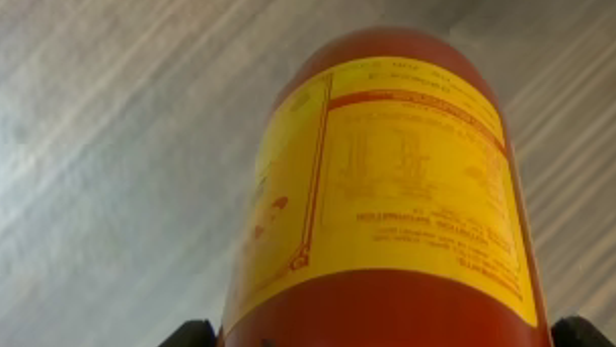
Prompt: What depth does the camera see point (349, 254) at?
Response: Looks like 85 millimetres.

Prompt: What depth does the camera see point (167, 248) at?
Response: Looks like 319 millimetres.

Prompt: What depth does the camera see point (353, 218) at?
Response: Looks like 89 millimetres.

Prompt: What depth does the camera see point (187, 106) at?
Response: Looks like 297 millimetres.

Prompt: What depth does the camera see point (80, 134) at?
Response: Looks like 298 millimetres.

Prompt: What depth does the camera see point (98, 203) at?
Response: Looks like 309 millimetres.

